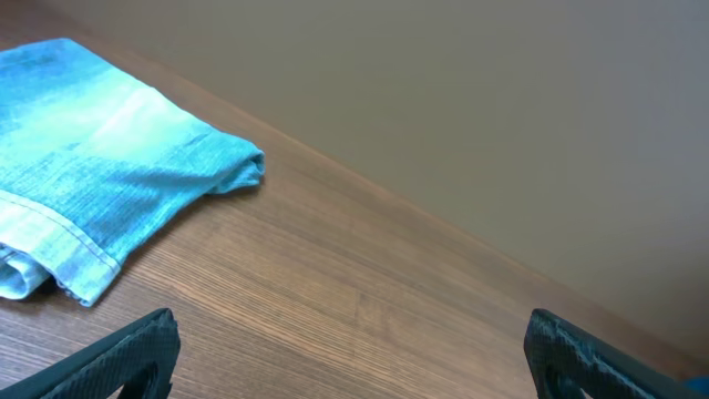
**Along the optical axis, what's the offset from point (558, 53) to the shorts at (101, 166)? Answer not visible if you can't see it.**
-9.0 in

